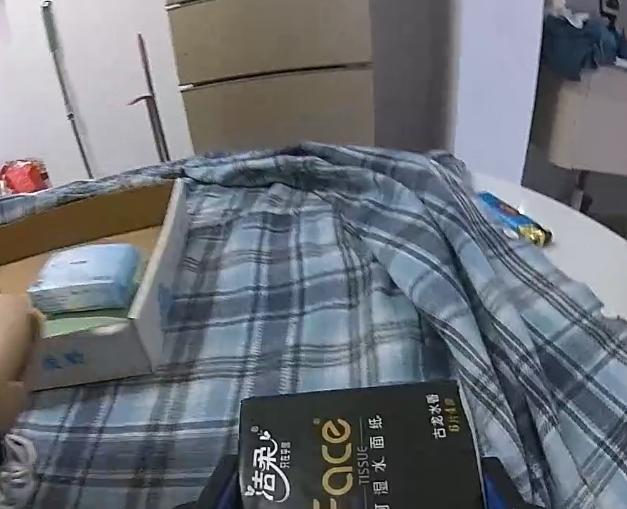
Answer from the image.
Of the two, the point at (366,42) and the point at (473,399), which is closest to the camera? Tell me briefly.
The point at (473,399), by the look of it.
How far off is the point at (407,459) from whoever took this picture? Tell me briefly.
Around 9.6 cm.
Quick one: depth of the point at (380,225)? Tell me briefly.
29.5 cm, roughly.
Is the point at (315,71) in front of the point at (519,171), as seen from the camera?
yep
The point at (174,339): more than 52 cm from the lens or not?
nope
